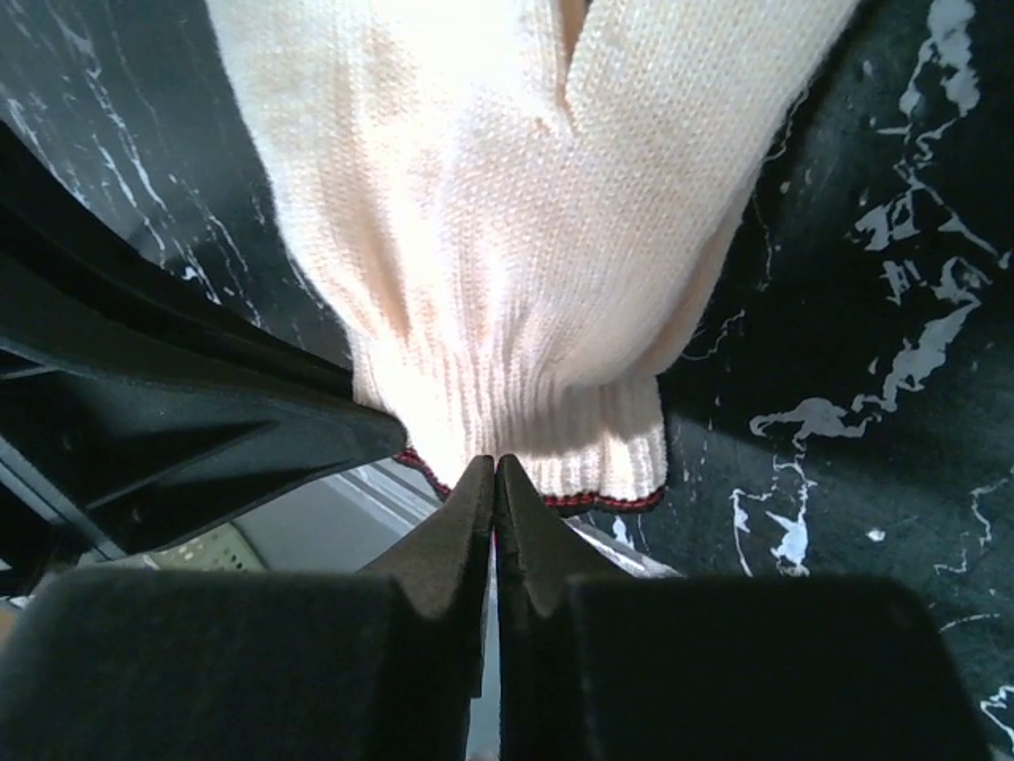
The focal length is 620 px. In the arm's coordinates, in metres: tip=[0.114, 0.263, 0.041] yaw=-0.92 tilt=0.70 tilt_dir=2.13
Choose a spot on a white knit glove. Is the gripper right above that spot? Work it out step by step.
White knit glove: at (509, 197)
Where the gripper would land: (573, 397)
Gap right in the picture: about -0.004 m
Gap up in the picture: about 0.066 m
Picture right, in the arm's axes = (cos(yaw), sin(yaw)) = (cos(-0.92), sin(-0.92)) = (0.606, -0.796)
Picture up, in the arm's axes = (-sin(yaw), cos(yaw)) = (0.796, 0.606)
Move = gap right * picture right + gap up * picture up = -0.004 * (0.606, -0.796) + 0.066 * (0.796, 0.606) = (0.050, 0.043) m
New position = tip + move = (0.114, 0.263) + (0.050, 0.043) = (0.164, 0.306) m
Distance to move = sqrt(0.050^2 + 0.043^2) = 0.066 m
Lined up (within 0.02 m)? 0.066 >= 0.02, so no
